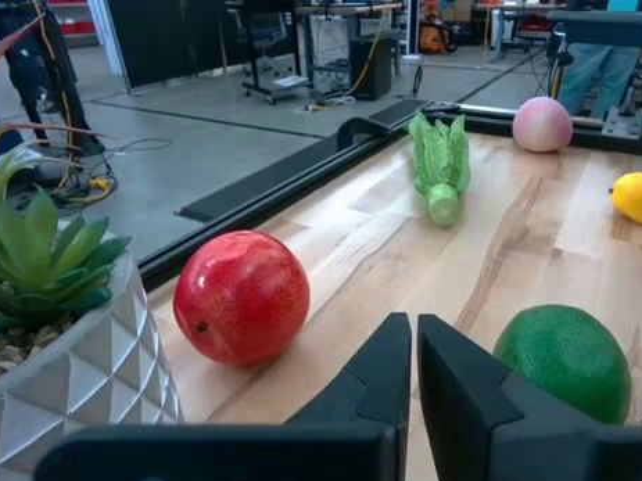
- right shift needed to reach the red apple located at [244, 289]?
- No
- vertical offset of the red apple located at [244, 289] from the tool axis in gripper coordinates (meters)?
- Shift 0.049 meters down.
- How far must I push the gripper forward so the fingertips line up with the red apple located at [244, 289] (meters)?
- Looks like 0.134 meters.
